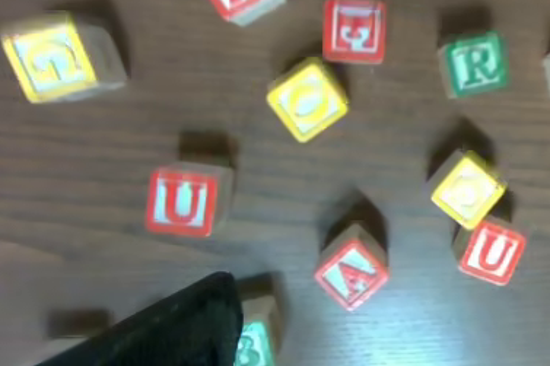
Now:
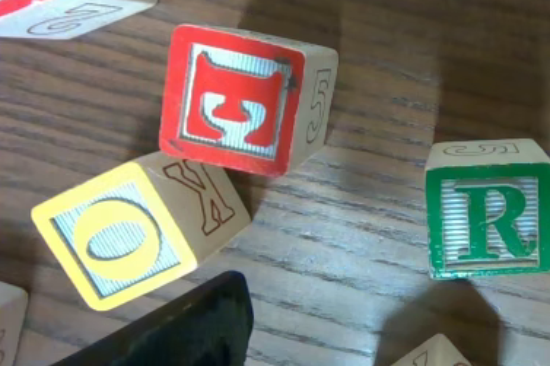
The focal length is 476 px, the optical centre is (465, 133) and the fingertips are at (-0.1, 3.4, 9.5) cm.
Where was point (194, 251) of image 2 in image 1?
[345, 104]
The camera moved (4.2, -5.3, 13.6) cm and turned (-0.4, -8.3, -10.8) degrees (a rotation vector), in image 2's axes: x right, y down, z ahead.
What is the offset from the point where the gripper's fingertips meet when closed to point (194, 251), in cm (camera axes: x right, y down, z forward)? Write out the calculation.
In image 1: (345, 104)
Lens distortion: small
Without the rotation = (345, 104) rotated by (0.4, 8.3, 10.8) degrees = (423, 86)
Parallax in x = 423 - 194 = 229 px
Pixels from centre = 423 - 465 = -42 px
Depth = (focal length · move right - pixels from centre · move ahead) / parallax = (476 · 4.2 - (-42) · 13.6) / 229 = (1999.2 - (-571.2)) / 229 = 2570.4 / 229 = 11.2 cm
Right of the camera = (x - centre x) · depth / focal length = (194 - 465) · 11.2 / 476 = -6.4 cm
Down from the camera = (y - centre y) · depth / focal length = (251 - 133) · 11.2 / 476 = 2.8 cm
Offset = (right, down, depth) - fingertips = (-6.4, 2.8, 11.2) - (-0.1, 3.4, 9.5) = (-6.3, -0.6, 1.7) cm
Between the fingers? no
